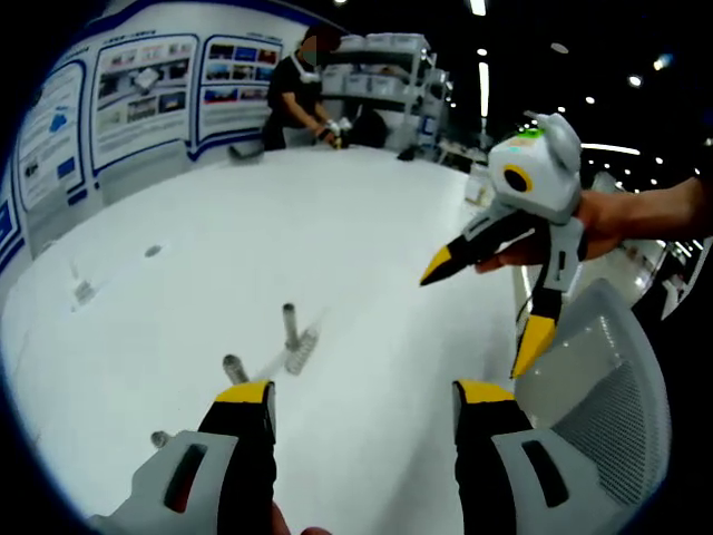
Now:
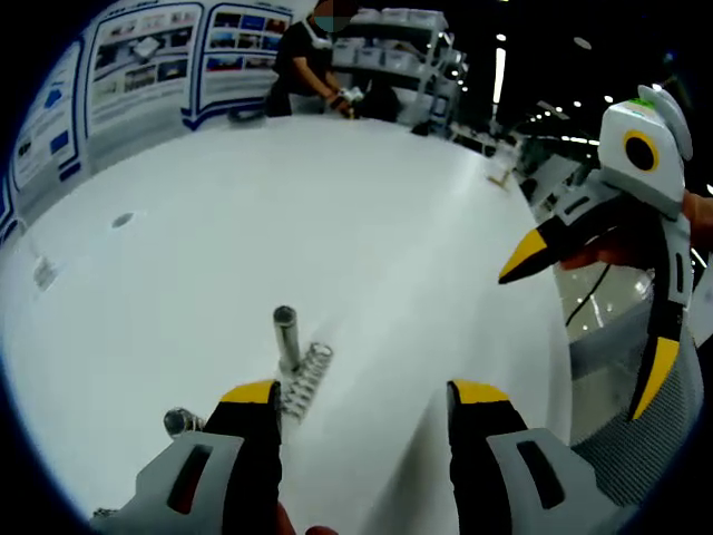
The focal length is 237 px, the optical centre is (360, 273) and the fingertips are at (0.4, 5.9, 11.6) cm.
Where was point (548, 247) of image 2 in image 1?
[453, 258]
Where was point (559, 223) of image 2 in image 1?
[463, 239]
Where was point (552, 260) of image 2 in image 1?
[459, 267]
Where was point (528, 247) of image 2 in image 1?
[439, 259]
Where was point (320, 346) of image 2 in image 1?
[310, 332]
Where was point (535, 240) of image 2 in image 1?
[444, 253]
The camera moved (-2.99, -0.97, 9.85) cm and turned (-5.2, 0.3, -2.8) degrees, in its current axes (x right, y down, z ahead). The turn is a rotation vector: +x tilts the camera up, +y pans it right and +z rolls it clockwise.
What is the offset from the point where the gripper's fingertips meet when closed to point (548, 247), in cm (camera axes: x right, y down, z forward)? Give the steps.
Same point in image 1: (453, 258)
Lens distortion: too large to triangulate
Depth: about 12.6 cm
Right of the camera: about 13.1 cm
Down from the camera: about -1.7 cm
Offset = (right, down, depth) - fingertips = (13.1, -1.7, 12.6) - (0.4, 5.9, 11.6) = (12.7, -7.6, 1.0) cm
Between the fingers? no
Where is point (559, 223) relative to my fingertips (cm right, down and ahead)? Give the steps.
Same point in image 1: (463, 239)
Lens distortion: too large to triangulate
Depth: about 12.3 cm
Right of the camera: about 14.4 cm
Down from the camera: about -3.6 cm
Offset = (right, down, depth) - fingertips = (14.4, -3.6, 12.3) - (0.4, 5.9, 11.6) = (14.0, -9.5, 0.7) cm
Between the fingers? no
